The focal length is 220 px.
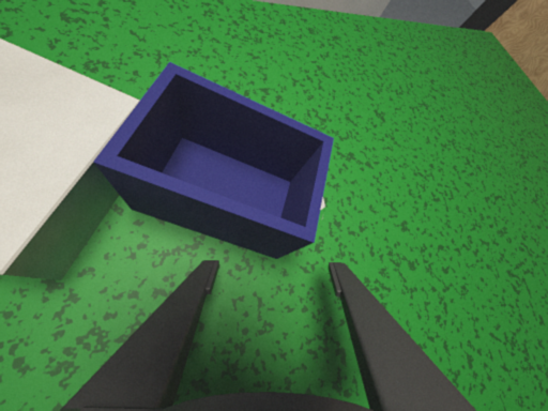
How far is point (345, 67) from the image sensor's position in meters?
0.248

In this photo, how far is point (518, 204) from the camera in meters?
0.256

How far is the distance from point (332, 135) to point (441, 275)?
0.492 feet

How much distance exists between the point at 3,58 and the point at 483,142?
1.396 ft

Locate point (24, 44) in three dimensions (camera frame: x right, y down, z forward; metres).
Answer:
(-0.164, -0.106, 0.147)

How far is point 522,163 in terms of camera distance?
29.3 cm

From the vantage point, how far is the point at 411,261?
18.0 cm

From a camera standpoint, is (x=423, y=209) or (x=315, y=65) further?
(x=315, y=65)

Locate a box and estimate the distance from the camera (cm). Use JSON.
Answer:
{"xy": [51, 162], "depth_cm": 9.3}

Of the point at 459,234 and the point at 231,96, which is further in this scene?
the point at 459,234

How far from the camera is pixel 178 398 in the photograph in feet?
0.354

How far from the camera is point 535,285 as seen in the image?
216mm

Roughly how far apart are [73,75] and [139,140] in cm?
5.2

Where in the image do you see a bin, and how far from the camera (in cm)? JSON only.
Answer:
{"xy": [221, 161], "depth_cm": 15.7}

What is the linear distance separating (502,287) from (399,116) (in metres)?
0.190

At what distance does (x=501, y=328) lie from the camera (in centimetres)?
18.4

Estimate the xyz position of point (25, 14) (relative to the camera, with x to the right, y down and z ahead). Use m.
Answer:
(-0.172, -0.132, 0.155)

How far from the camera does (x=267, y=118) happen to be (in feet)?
0.391

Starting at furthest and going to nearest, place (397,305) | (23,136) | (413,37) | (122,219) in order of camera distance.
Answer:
(413,37) > (397,305) > (122,219) > (23,136)
